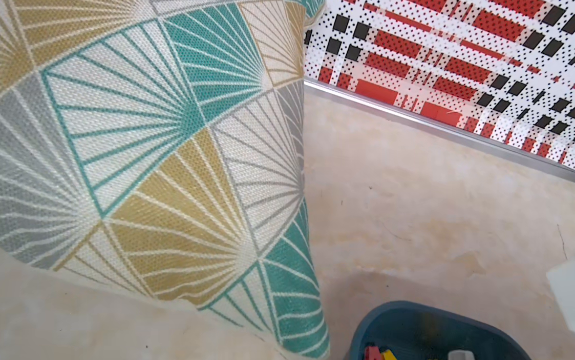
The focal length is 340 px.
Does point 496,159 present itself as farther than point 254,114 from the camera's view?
Yes

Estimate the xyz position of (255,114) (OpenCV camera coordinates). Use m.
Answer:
(-0.020, -0.040, 0.234)

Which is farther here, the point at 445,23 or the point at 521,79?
the point at 521,79

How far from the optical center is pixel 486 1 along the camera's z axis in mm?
442

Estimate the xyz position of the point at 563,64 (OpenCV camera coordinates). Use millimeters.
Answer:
(402, -156, 478)

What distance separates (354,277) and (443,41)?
0.35m

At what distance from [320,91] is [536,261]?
1.217ft

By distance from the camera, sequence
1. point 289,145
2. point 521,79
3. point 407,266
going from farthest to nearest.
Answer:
point 521,79 → point 407,266 → point 289,145

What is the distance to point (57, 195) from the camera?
0.594ft

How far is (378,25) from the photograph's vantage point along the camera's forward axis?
0.49 m

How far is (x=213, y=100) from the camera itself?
0.22 m

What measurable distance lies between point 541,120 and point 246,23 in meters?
0.54

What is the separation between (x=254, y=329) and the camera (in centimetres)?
20.3

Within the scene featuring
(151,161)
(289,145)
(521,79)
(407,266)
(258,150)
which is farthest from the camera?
(521,79)

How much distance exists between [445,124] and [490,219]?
195 mm

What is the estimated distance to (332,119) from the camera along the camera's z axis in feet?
1.58

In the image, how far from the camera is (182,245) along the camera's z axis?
0.631 ft

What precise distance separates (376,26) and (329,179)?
229 millimetres

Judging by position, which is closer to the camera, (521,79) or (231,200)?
(231,200)

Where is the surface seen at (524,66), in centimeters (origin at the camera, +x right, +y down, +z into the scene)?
(35.1, -15.6, 49.3)

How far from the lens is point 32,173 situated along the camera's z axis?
17.8 centimetres

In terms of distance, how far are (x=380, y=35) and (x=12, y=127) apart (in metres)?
0.45

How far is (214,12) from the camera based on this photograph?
0.854ft
